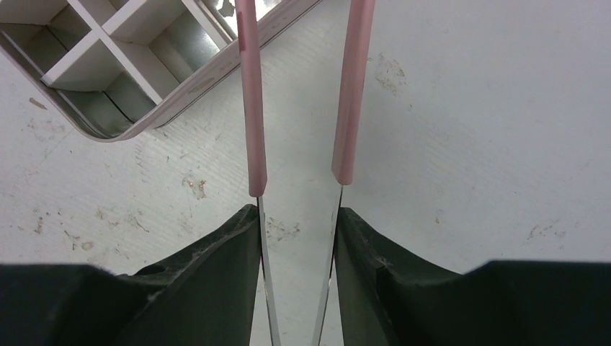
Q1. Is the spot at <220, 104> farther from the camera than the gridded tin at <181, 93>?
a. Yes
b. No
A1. a. Yes

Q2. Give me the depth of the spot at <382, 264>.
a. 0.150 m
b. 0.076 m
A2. b. 0.076 m

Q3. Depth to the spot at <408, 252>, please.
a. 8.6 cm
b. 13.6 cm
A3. a. 8.6 cm

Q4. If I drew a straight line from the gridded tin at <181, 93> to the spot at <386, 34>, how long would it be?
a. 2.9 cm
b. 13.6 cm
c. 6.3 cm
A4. b. 13.6 cm

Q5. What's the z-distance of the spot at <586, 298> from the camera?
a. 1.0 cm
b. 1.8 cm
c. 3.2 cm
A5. c. 3.2 cm

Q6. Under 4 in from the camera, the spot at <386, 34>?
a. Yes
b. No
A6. b. No

